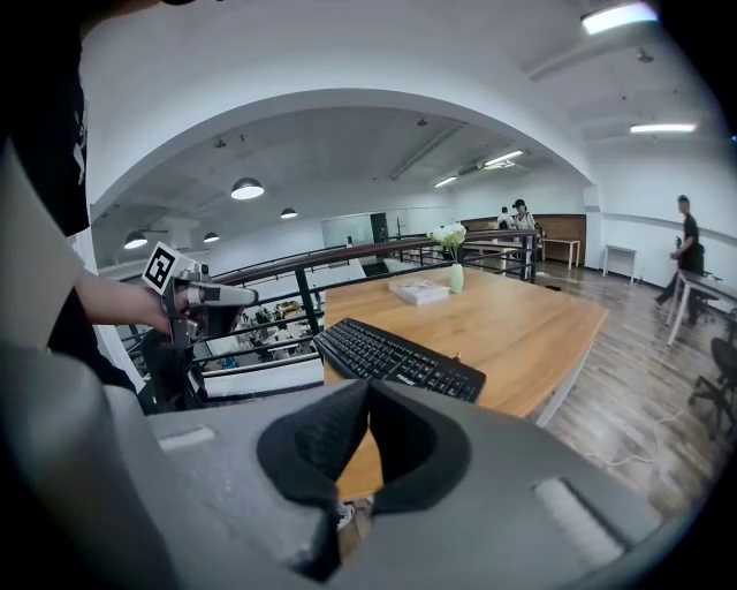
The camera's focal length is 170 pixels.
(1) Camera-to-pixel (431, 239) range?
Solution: roughly 1.28 m
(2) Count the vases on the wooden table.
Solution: One
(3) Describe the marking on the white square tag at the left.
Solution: A black-and-white square code pattern
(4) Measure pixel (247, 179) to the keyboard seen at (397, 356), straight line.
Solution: roughly 3.14 m
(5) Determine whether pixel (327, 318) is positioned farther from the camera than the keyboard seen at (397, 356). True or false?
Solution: true
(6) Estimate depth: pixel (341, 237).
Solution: roughly 5.98 m
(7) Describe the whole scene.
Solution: A gripper with dark jaws faces a wooden table by a railing, with a black keyboard, a book-like white item and a vase of white flowers on it. At left, someone's arm holds another device bearing a square marker. Behind is a bright, white-walled indoor space with more tables, hanging lamps and a few people.
